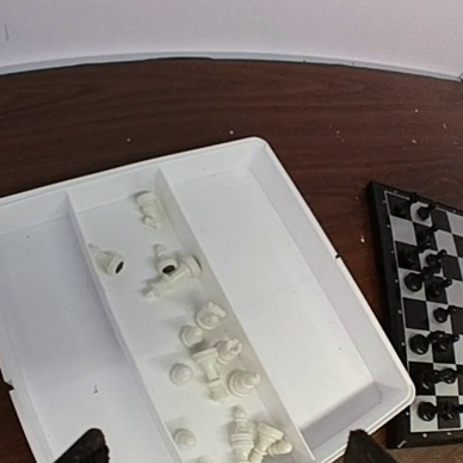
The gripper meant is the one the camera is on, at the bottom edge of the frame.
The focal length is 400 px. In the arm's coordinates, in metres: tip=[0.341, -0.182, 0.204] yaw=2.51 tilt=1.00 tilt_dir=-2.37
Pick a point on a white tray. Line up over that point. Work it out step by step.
White tray: at (86, 349)
Going straight down, the gripper lands at: (159, 460)
Offset right in the picture ≈ -0.058 m
Offset up in the picture ≈ 0.075 m
Picture right, in the arm's axes = (cos(yaw), sin(yaw)) = (cos(2.51), sin(2.51)) = (-0.807, 0.590)
Picture up, in the arm's axes = (-sin(yaw), cos(yaw)) = (-0.590, -0.807)
Move = offset right × picture right + offset up × picture up = -0.058 × (-0.807, 0.590) + 0.075 × (-0.590, -0.807) = (0.003, -0.095) m
Goal = tip + move = (0.341, -0.182) + (0.003, -0.095) = (0.344, -0.277) m
Length of the move = √(0.003² + (-0.095)²) = 0.095 m
Lined up already (within 0.02 m)? 0.095 ≥ 0.02, so no
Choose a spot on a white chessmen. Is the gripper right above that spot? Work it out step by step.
White chessmen: at (242, 382)
Going straight down, the gripper lands at: (159, 460)
Offset right in the picture ≈ 0.055 m
Offset up in the picture ≈ 0.057 m
Picture right, in the arm's axes = (cos(yaw), sin(yaw)) = (cos(2.51), sin(2.51)) = (-0.807, 0.590)
Picture up, in the arm's axes = (-sin(yaw), cos(yaw)) = (-0.590, -0.807)
Move = offset right × picture right + offset up × picture up = 0.055 × (-0.807, 0.590) + 0.057 × (-0.590, -0.807) = (-0.078, -0.014) m
Goal = tip + move = (0.341, -0.182) + (-0.078, -0.014) = (0.263, -0.196) m
Length of the move = √((-0.078)² + (-0.014)²) = 0.079 m
Lined up (within 0.02 m)? 0.079 ≥ 0.02, so no
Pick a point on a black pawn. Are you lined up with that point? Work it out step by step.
Black pawn: at (442, 315)
Going straight down, the gripper lands at: (159, 460)
Offset right in the picture ≈ 0.262 m
Offset up in the picture ≈ 0.122 m
Picture right, in the arm's axes = (cos(yaw), sin(yaw)) = (cos(2.51), sin(2.51)) = (-0.807, 0.590)
Picture up, in the arm's axes = (-sin(yaw), cos(yaw)) = (-0.590, -0.807)
Move = offset right × picture right + offset up × picture up = 0.262 × (-0.807, 0.590) + 0.122 × (-0.590, -0.807) = (-0.283, 0.056) m
Goal = tip + move = (0.341, -0.182) + (-0.283, 0.056) = (0.058, -0.126) m
Length of the move = √((-0.283)² + 0.056²) = 0.288 m
Lined up (within 0.02 m)? 0.288 ≥ 0.02, so no
